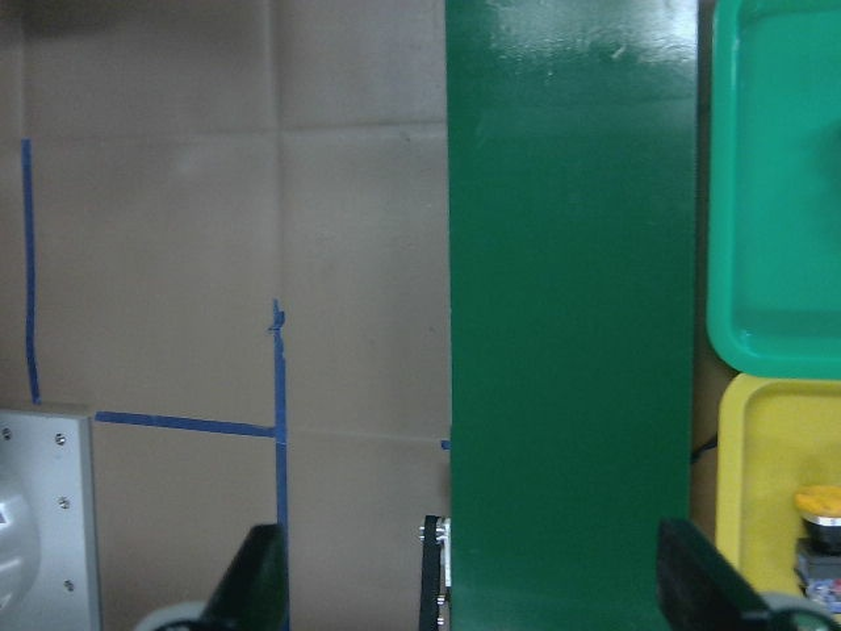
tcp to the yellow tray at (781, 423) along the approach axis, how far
253 millimetres.
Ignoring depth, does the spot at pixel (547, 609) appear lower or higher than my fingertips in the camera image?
Lower.
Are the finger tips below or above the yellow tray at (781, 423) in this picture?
Below.
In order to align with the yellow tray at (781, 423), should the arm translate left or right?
Right.
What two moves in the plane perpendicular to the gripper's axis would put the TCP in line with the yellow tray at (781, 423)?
233 millimetres right, then 40 millimetres down.
